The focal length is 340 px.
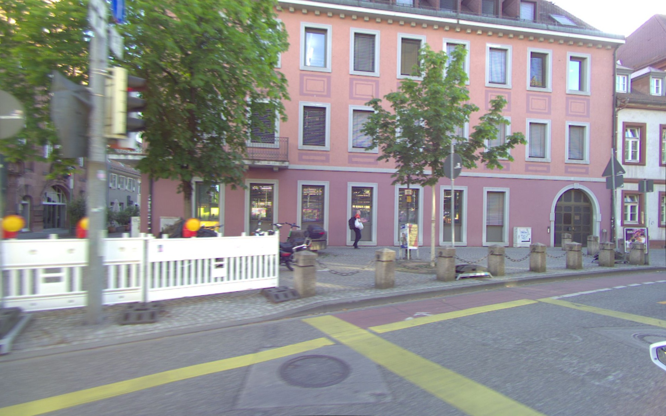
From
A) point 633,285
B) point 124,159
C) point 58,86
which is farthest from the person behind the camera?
point 124,159

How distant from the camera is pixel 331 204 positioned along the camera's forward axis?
16401mm

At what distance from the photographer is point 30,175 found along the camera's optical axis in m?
24.4

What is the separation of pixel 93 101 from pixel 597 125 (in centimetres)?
2315

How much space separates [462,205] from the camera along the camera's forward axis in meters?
17.6

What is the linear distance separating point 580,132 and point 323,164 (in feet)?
47.5

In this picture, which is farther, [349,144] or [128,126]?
[349,144]

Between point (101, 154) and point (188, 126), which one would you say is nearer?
point (101, 154)

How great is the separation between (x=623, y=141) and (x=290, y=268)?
21.3 metres

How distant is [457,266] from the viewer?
8007 millimetres

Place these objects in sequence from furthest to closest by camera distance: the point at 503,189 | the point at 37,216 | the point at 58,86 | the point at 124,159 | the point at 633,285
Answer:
the point at 37,216 → the point at 503,189 → the point at 124,159 → the point at 633,285 → the point at 58,86

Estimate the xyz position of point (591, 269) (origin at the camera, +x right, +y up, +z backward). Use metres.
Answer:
(7.22, -1.60, -9.64)

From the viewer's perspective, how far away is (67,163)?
8249mm

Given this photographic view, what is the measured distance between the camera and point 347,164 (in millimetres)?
16467

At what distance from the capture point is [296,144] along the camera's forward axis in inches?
633

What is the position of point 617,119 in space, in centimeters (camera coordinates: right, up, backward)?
(1588, 493, -1923)

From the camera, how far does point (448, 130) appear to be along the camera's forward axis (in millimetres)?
9449

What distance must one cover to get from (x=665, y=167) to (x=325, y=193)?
19806mm

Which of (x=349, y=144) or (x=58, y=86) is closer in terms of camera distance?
(x=58, y=86)

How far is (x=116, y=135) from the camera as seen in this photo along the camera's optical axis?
4.85m

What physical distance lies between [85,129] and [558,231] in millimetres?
21293

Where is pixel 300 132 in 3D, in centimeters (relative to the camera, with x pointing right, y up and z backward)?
(-164, 353, -1616)

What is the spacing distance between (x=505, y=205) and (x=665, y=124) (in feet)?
36.5
